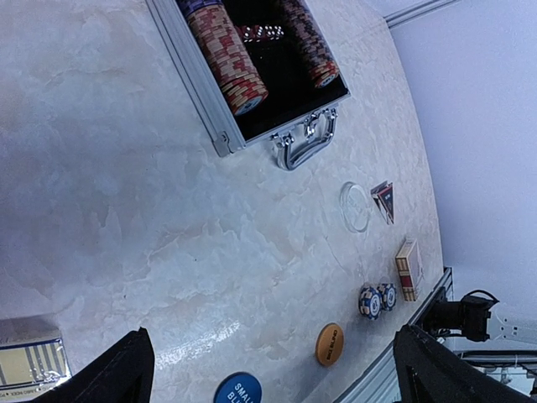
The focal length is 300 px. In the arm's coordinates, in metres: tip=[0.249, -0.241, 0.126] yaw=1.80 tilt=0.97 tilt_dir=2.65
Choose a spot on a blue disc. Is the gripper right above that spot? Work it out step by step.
Blue disc: at (241, 386)
Spot straight below the gripper: (149, 307)
Offset right in the picture ≈ 0.076 m
Offset up in the picture ≈ -0.075 m
Picture right, in the arm's axes = (cos(yaw), sin(yaw)) = (cos(1.80), sin(1.80)) = (-0.227, 0.974)
Picture up, in the arm's axes = (-sin(yaw), cos(yaw)) = (-0.974, -0.227)
Move = offset right × picture right + offset up × picture up = 0.076 × (-0.227, 0.974) + (-0.075) × (-0.974, -0.227) = (0.056, 0.091) m
Target = tip + move = (0.249, -0.241) + (0.056, 0.091) = (0.305, -0.150) m
Distance to move = √(0.056² + 0.091²) = 0.107 m
Lined up (within 0.02 m)? 0.107 ≥ 0.02, so no
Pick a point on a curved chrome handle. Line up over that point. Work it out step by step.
Curved chrome handle: at (289, 159)
Spot straight below the gripper: (149, 307)
Offset right in the picture ≈ 0.133 m
Offset up in the picture ≈ 0.131 m
Picture right, in the arm's axes = (cos(yaw), sin(yaw)) = (cos(1.80), sin(1.80)) = (-0.227, 0.974)
Picture up, in the arm's axes = (-sin(yaw), cos(yaw)) = (-0.974, -0.227)
Move = offset right × picture right + offset up × picture up = 0.133 × (-0.227, 0.974) + 0.131 × (-0.974, -0.227) = (-0.158, 0.100) m
Target = tip + move = (0.249, -0.241) + (-0.158, 0.100) = (0.091, -0.141) m
Distance to move = √((-0.158)² + 0.100²) = 0.187 m
Lined up already (within 0.02 m)? 0.187 ≥ 0.02, so no
